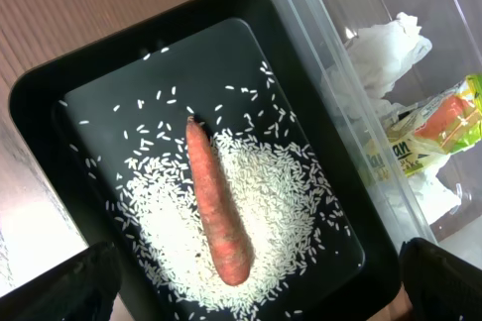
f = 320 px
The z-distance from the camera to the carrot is 24.0 centimetres.
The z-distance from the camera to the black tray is 26.5 centimetres.
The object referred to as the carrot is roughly 12.9 centimetres long.
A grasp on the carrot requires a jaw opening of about 2.6 centimetres.
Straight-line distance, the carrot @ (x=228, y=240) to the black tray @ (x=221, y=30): 16.8 centimetres.
